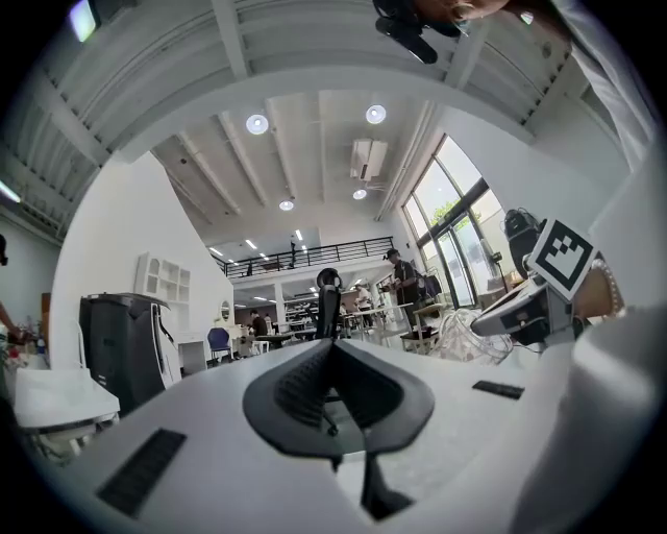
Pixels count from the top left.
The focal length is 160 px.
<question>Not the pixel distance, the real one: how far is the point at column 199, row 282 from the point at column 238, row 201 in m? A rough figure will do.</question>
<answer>4.9 m</answer>
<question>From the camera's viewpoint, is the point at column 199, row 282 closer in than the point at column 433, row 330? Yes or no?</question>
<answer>no</answer>
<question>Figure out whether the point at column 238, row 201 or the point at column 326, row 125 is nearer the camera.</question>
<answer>the point at column 326, row 125</answer>
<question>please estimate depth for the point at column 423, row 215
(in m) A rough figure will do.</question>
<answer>5.0 m</answer>
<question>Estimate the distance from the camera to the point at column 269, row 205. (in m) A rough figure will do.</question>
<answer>6.9 m</answer>
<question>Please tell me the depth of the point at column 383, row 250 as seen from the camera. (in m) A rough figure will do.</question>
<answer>6.9 m</answer>
